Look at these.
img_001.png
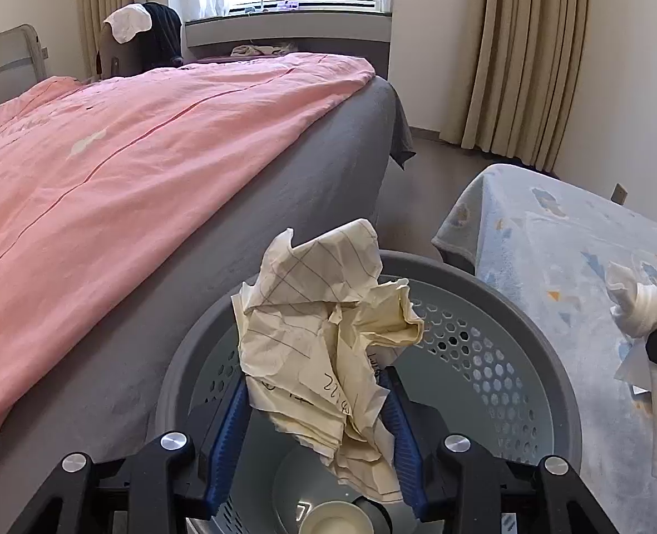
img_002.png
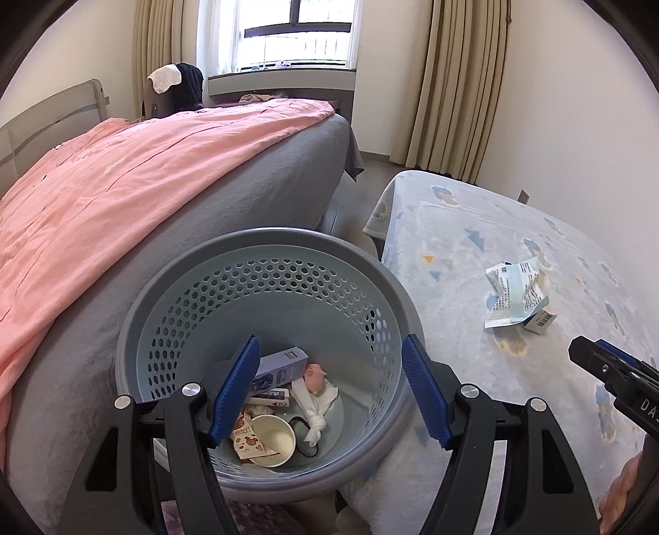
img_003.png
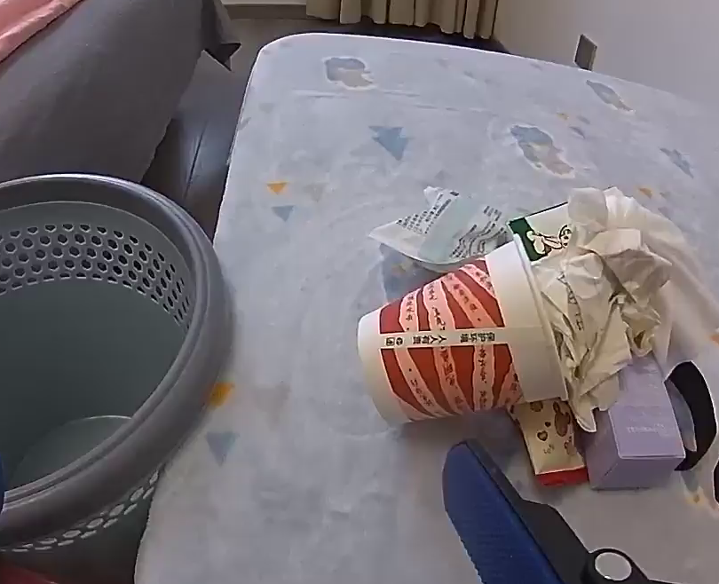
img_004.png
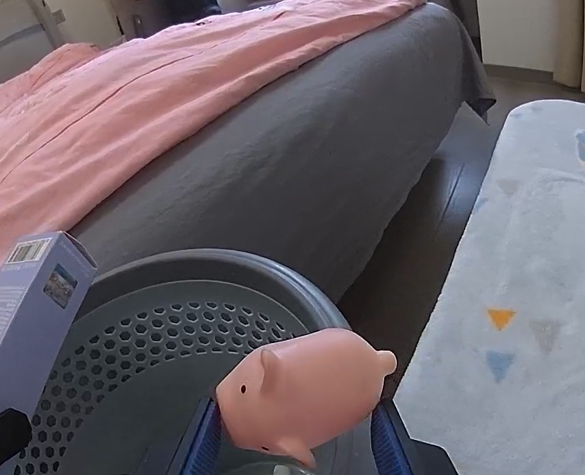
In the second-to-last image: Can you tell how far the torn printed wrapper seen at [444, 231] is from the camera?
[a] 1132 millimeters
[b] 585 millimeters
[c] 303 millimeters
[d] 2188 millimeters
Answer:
[c] 303 millimeters
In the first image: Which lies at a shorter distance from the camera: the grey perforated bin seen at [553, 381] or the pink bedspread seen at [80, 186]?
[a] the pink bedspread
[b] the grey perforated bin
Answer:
[b] the grey perforated bin
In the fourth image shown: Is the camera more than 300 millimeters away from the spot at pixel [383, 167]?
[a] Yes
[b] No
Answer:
[a] Yes
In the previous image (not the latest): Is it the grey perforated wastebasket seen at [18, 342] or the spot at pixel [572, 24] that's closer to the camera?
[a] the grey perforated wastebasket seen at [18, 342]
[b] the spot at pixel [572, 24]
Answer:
[a] the grey perforated wastebasket seen at [18, 342]
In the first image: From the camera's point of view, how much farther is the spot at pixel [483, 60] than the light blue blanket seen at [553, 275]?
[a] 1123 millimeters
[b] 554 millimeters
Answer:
[a] 1123 millimeters
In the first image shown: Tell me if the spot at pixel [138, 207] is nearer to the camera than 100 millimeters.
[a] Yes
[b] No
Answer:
[b] No
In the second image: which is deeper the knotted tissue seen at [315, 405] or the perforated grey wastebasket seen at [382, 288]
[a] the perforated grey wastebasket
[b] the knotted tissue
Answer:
[b] the knotted tissue
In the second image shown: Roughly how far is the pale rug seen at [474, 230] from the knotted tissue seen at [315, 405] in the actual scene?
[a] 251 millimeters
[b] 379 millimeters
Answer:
[b] 379 millimeters
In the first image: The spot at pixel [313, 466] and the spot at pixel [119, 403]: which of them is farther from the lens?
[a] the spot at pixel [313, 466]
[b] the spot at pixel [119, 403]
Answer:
[a] the spot at pixel [313, 466]
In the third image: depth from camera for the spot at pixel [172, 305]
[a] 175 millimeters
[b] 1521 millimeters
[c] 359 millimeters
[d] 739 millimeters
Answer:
[c] 359 millimeters
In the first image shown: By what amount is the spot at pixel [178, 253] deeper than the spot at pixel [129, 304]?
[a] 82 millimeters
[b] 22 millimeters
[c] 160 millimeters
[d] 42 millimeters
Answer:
[d] 42 millimeters
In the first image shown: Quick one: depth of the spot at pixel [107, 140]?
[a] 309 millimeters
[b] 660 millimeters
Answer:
[a] 309 millimeters
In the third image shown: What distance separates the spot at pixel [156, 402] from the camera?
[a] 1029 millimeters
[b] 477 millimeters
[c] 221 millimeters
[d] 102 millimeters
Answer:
[c] 221 millimeters
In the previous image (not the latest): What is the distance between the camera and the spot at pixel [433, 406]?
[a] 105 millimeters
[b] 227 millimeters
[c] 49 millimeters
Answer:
[b] 227 millimeters
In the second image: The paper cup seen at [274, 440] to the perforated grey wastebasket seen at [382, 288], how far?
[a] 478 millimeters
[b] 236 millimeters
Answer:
[b] 236 millimeters
